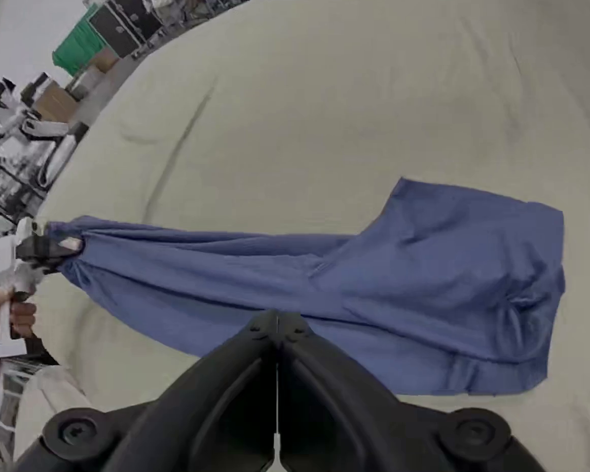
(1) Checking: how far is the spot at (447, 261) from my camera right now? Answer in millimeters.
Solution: approx. 238 millimeters
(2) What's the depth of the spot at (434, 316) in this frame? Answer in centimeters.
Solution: approx. 23.5 centimeters
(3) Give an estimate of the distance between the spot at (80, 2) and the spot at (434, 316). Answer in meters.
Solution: approx. 9.390 meters
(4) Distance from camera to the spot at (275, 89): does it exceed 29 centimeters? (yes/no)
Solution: yes
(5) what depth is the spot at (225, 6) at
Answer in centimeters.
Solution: approx. 304.8 centimeters
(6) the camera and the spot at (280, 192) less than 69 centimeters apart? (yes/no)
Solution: yes
